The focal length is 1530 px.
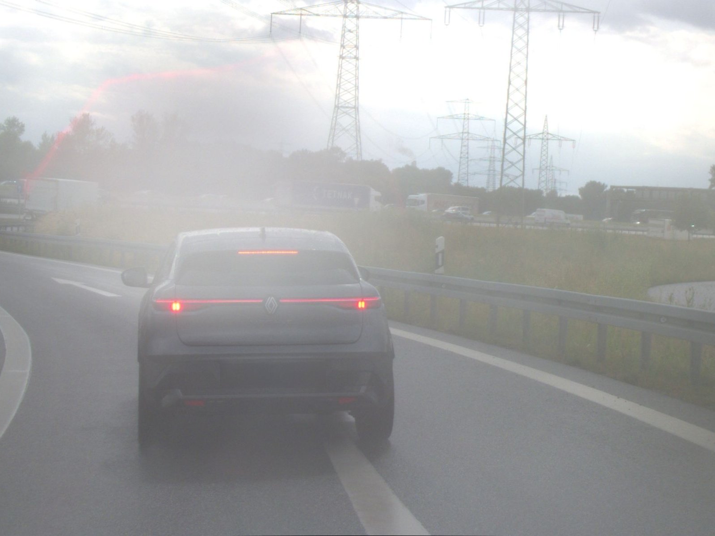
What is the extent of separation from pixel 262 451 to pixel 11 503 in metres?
1.63

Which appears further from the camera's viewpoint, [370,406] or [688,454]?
[688,454]

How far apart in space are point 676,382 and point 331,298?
6463 mm

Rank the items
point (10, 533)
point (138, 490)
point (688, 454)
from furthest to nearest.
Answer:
1. point (688, 454)
2. point (138, 490)
3. point (10, 533)

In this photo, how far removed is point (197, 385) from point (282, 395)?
0.53 m

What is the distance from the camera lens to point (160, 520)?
9.29 metres

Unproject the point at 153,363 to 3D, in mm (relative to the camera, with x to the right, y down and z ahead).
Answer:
(-1260, 587, 9432)

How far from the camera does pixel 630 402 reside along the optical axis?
1316 cm

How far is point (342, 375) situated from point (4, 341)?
12.5 meters

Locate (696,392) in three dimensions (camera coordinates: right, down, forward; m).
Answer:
(3.08, 1.12, 13.91)

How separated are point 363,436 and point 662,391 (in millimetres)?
5516

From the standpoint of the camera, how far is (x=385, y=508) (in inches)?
376

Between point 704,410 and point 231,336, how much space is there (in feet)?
16.8

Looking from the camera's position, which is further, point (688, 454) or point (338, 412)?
point (688, 454)

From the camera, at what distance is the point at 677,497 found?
8579 millimetres

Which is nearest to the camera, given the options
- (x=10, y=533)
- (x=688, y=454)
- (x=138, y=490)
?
(x=10, y=533)

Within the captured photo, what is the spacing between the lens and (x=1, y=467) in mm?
9956

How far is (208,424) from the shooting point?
9496mm

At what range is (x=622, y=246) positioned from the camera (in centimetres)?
7178

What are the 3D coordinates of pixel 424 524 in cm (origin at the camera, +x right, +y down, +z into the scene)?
(35, 131, 784)

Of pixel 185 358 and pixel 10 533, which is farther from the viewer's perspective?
pixel 185 358

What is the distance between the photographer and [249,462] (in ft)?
31.1

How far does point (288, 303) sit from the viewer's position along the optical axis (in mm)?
9575
